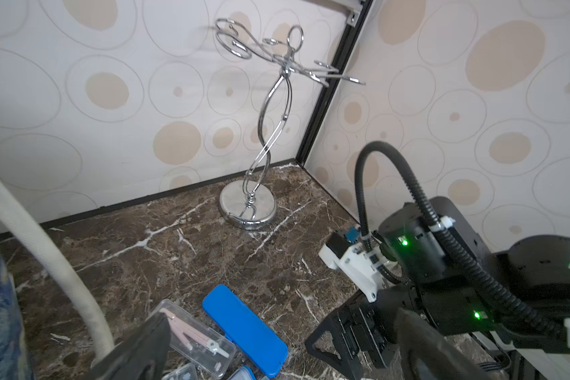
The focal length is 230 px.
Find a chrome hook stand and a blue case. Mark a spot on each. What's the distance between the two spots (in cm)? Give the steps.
Chrome hook stand: at (248, 201), depth ≈ 54.8 cm
Blue case: at (243, 326), depth ≈ 36.7 cm
Offset in the image plane ≈ 18.7 cm
Depth offset = 54.8 − 36.7 = 18.1 cm
Straight-line distance = √(offset in the image plane² + depth offset²) = √(18.7² + 18.1²) = 26.0 cm
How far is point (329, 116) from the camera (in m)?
0.72
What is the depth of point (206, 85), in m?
0.46
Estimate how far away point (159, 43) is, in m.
0.37
